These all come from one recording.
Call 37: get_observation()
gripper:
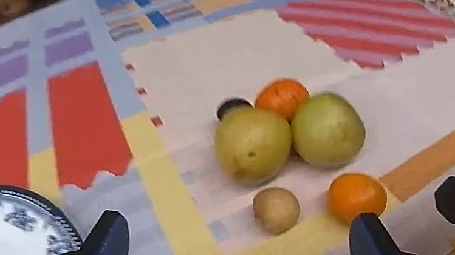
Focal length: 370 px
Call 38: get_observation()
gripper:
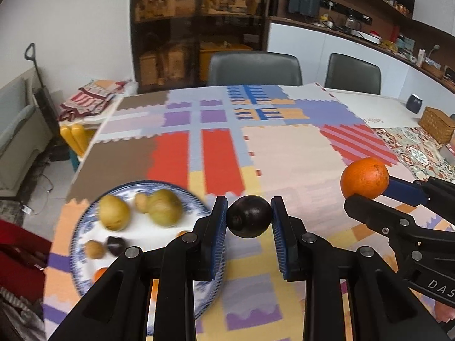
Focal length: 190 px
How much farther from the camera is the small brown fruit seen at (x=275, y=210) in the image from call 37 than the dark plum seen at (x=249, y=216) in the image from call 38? 3.9 inches
